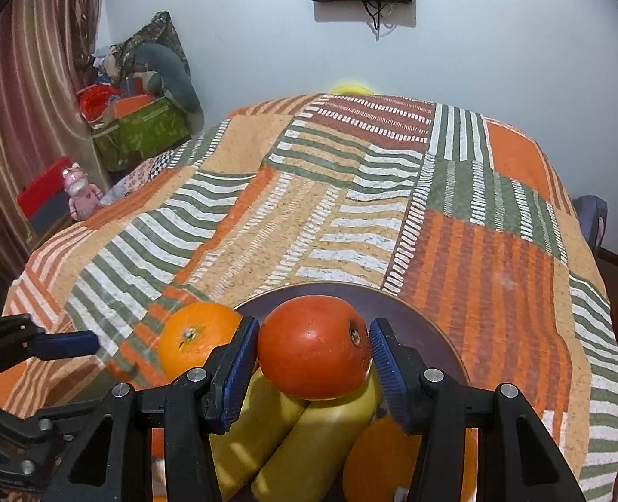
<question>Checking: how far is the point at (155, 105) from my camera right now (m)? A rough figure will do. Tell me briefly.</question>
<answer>It's about 1.09 metres away.</answer>
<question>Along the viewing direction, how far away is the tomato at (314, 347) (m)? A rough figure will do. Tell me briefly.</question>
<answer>Depth: 0.09 metres.</answer>
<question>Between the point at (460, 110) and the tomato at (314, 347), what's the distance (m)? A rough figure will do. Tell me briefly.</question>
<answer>About 0.53 metres.</answer>
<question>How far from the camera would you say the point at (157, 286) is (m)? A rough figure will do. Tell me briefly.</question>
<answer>About 0.24 metres from the camera.</answer>
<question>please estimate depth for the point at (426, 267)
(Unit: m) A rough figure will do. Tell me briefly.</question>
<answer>Depth: 0.22 metres.</answer>
